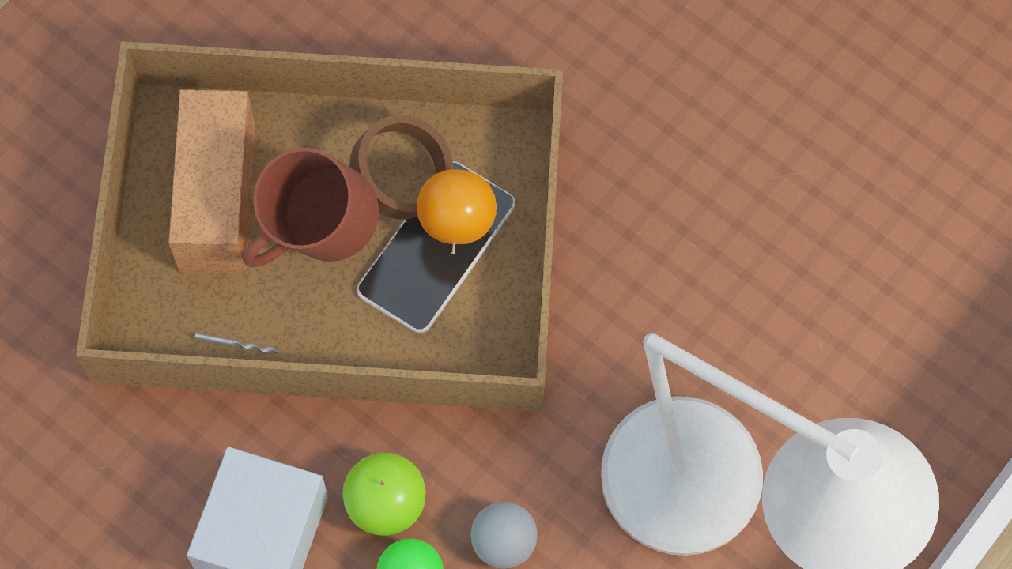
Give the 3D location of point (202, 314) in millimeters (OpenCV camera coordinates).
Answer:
(-272, 27, 1834)

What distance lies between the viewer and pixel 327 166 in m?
1.810

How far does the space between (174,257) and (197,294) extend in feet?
0.152

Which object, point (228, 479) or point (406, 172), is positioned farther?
point (406, 172)

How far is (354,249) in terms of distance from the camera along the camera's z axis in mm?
1794

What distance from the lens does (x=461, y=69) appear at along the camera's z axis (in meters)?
1.843

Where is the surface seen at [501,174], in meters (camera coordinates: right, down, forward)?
(-0.004, -0.102, 1.887)

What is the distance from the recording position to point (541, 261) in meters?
1.857

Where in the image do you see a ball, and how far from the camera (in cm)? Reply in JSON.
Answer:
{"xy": [504, 535], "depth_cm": 171.4}

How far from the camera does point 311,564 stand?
5.773 feet

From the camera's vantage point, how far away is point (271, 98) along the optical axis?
6.264 feet

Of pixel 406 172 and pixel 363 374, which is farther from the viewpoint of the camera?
pixel 406 172

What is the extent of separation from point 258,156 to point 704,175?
1.351ft

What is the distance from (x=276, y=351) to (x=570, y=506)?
29.5 cm

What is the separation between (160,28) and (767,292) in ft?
2.040

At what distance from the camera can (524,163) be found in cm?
189.1

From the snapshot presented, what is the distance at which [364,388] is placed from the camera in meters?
1.778
